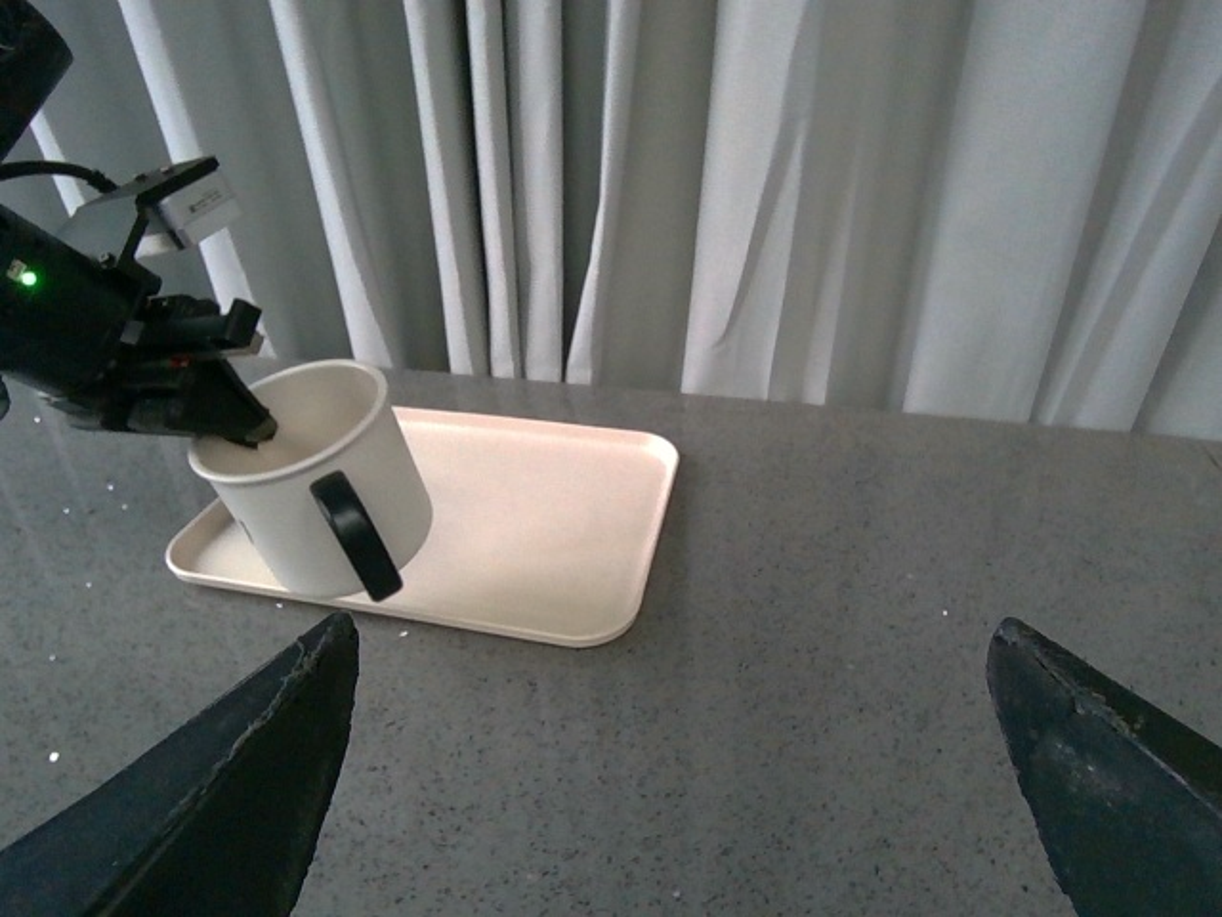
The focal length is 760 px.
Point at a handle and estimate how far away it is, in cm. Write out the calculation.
Position in the image: (359, 535)
Edges: (324, 475), (390, 594)
Size in pixels = sqrt((390 - 324)^2 + (594 - 475)^2) = 136 px
Actual size: about 6.5 cm
Depth = focal length * actual size / size in pixels = 760 * 6.5 / 136 = 36.3 cm
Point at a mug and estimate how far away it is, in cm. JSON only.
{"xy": [317, 478], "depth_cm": 34.0}
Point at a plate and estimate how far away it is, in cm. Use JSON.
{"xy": [554, 543], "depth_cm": 49.8}
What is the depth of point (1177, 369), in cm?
58.4
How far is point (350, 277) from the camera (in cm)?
67.7
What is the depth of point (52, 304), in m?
0.29
